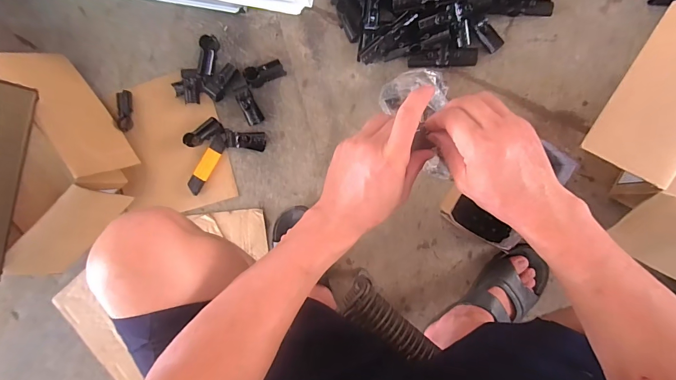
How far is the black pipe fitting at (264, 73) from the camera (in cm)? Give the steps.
Opposite edges: (245, 81), (282, 64)
True size ≈ 8.2 cm
Apparent size = sqrt((282 - 245)^2 + (81 - 64)^2) = 41 px
Focal length ≈ 350 px
Depth = focal length * true size / apparent size = 350 * 8.2 / 41 = 70.0 cm
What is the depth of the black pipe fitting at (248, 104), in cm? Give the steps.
Opposite edges: (240, 89), (258, 124)
True size ≈ 8.2 cm
Apparent size = sqrt((258 - 240)^2 + (124 - 89)^2) = 39 px
Depth = focal length * true size / apparent size = 350 * 8.2 / 39 = 73.6 cm
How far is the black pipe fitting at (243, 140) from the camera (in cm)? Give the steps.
Opposite edges: (226, 139), (266, 142)
True size ≈ 8.5 cm
Apparent size = sqrt((266 - 226)^2 + (142 - 139)^2) = 40 px
Depth = focal length * true size / apparent size = 350 * 8.5 / 40 = 74.4 cm
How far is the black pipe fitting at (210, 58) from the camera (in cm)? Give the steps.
Opposite edges: (209, 34), (208, 76)
True size ≈ 8.7 cm
Apparent size = sqrt((209 - 208)^2 + (76 - 34)^2) = 42 px
Depth = focal length * true size / apparent size = 350 * 8.7 / 42 = 72.5 cm
